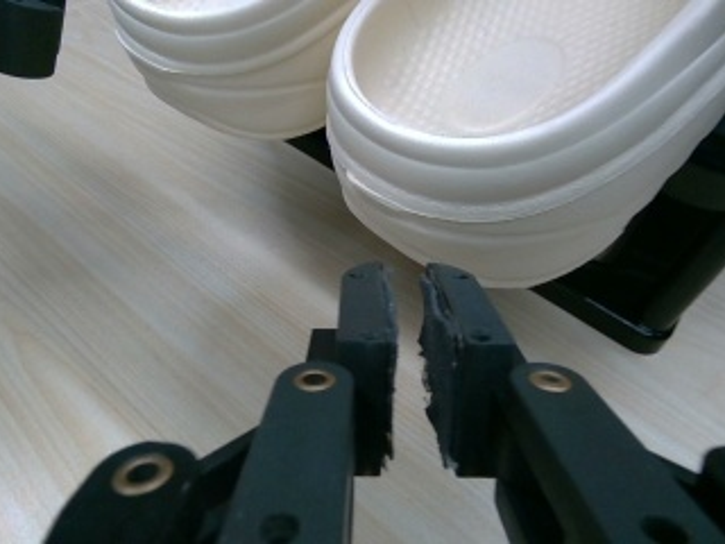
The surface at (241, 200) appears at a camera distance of 0.27m.
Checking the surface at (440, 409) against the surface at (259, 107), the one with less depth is the surface at (440, 409).
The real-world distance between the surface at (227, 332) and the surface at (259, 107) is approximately 0.10m.
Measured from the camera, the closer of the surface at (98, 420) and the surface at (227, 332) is the surface at (98, 420).
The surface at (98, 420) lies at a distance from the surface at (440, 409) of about 0.16m.
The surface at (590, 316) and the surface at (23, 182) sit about 0.31m from each other.
